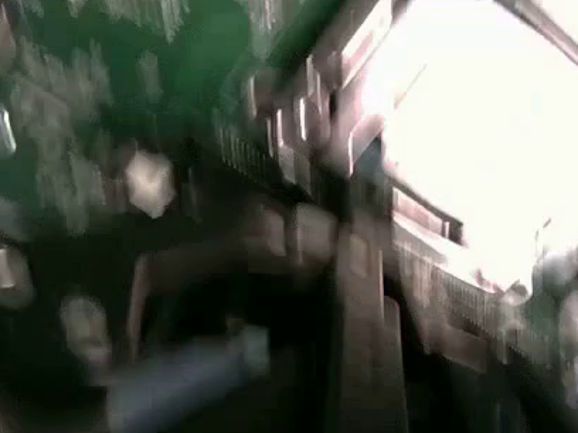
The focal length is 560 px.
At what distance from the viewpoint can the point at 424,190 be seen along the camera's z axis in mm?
149

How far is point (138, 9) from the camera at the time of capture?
13.8cm

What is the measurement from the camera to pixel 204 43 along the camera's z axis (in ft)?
0.462

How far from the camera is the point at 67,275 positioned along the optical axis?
0.269 feet

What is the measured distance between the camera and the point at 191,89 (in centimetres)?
14.6

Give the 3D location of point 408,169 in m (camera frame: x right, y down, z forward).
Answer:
(0.031, -0.012, 0.146)

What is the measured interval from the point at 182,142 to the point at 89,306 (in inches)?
3.09

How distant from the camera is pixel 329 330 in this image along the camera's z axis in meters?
0.089

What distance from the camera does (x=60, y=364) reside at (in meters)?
0.072

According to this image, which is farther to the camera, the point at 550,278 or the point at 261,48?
the point at 550,278

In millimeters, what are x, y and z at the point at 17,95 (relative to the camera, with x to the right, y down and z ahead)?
(-69, -31, 148)

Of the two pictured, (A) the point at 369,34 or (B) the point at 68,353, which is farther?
(A) the point at 369,34

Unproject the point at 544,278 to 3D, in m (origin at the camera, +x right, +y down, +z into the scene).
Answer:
(0.079, 0.019, 0.168)

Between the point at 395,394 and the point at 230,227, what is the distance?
0.047 metres

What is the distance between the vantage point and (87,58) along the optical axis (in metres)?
0.143

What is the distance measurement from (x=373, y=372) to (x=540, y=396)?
40 mm

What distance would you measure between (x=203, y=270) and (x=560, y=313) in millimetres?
129

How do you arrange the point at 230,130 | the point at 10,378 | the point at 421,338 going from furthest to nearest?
the point at 230,130
the point at 421,338
the point at 10,378

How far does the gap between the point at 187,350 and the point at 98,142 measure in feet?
0.248

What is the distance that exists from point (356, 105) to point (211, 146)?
40 mm

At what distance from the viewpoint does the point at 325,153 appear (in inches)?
5.77

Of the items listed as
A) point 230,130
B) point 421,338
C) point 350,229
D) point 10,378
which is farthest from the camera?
point 230,130
